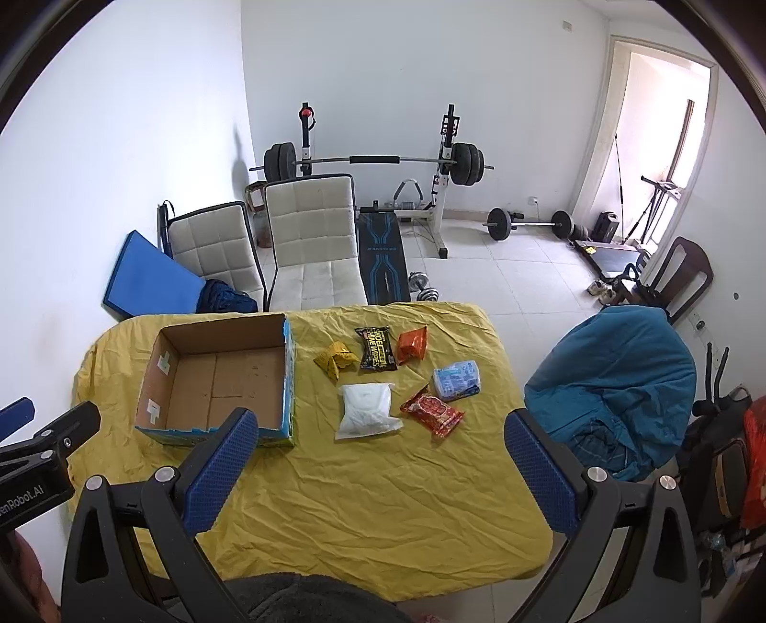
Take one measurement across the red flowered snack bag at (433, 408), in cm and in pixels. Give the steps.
Physical size ≈ 6.1 cm
Edge pixels: (423, 423), (440, 399)
Size in the image = √((440 − 423)² + (423 − 399)²) = 29 px
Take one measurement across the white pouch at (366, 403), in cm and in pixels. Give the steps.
Physical size ≈ 10.7 cm
Edge pixels: (365, 383), (369, 435)
Size in the image = √((369 − 365)² + (435 − 383)²) = 52 px
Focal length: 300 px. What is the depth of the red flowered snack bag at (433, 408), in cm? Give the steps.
Depth = focal length × physical size ÷ size in the image = 300 × 6.1 ÷ 29 = 63.1 cm
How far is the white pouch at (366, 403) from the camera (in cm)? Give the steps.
Depth = focal length × physical size ÷ size in the image = 300 × 10.7 ÷ 52 = 61.7 cm
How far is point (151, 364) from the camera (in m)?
0.526
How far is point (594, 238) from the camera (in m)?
2.691
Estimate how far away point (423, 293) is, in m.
1.770
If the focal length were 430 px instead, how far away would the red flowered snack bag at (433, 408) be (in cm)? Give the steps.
Depth = focal length × physical size ÷ size in the image = 430 × 6.1 ÷ 29 = 90.4 cm
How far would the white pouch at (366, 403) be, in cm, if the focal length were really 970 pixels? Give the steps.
Depth = focal length × physical size ÷ size in the image = 970 × 10.7 ÷ 52 = 199.6 cm
